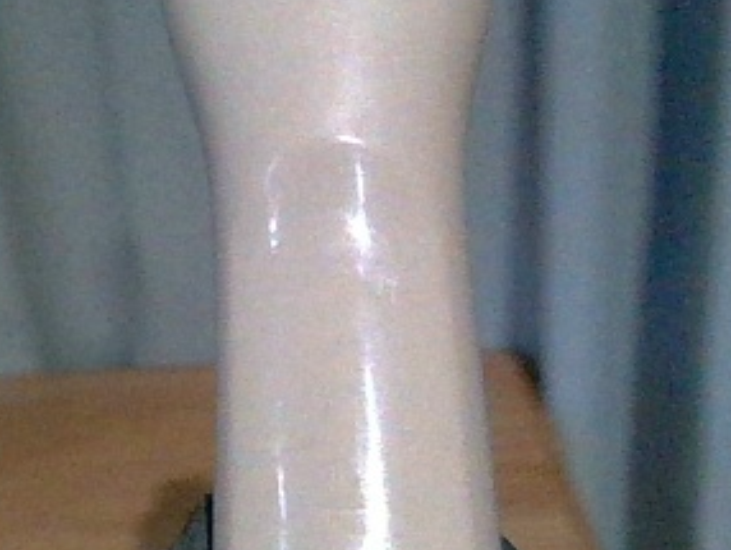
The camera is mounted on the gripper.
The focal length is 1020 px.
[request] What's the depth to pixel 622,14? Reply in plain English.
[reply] Along the camera's viewing axis, pixel 622,14 is 62.1 cm out.
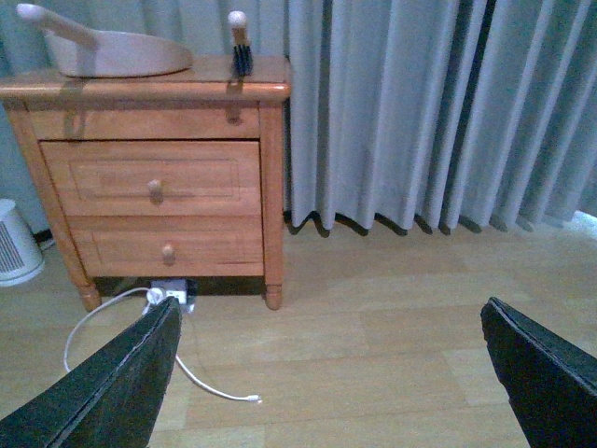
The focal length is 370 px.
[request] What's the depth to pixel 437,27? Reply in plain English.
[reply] Along the camera's viewing axis, pixel 437,27 is 84.1 cm out.
